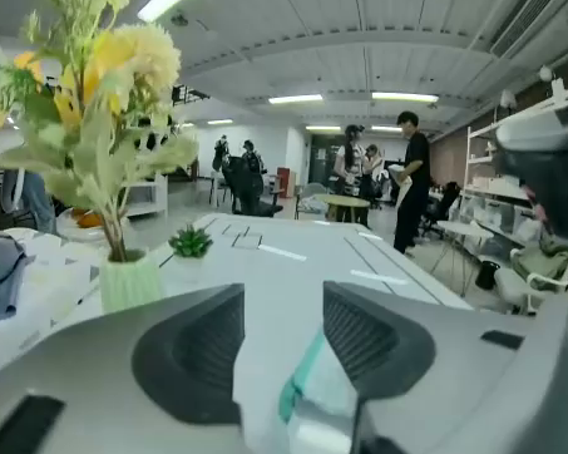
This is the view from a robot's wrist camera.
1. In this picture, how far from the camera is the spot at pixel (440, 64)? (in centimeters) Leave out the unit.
171.9
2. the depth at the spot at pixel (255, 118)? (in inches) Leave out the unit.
173.2
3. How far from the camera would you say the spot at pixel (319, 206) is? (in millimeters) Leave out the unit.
2495
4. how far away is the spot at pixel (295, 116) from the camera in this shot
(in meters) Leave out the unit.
4.305
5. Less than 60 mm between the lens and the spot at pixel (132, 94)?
No
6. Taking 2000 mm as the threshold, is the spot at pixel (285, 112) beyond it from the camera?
Yes
